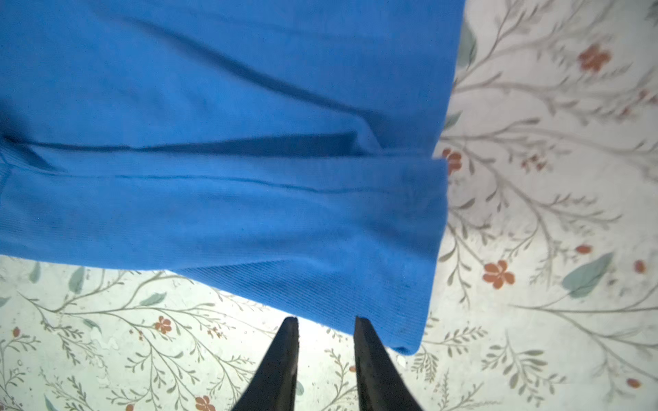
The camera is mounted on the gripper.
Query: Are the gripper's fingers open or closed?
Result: Open
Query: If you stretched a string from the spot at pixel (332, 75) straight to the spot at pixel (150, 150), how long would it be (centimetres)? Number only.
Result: 13.0
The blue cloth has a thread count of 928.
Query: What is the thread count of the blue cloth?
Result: 928
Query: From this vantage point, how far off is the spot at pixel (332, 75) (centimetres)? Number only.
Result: 14.1
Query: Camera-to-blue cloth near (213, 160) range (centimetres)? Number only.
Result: 14.1
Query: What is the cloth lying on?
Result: The blue cloth is lying on a white surface with a floral pattern.
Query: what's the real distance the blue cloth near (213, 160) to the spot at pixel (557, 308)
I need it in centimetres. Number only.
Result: 23.4
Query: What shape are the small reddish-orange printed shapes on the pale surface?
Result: Flower-shaped
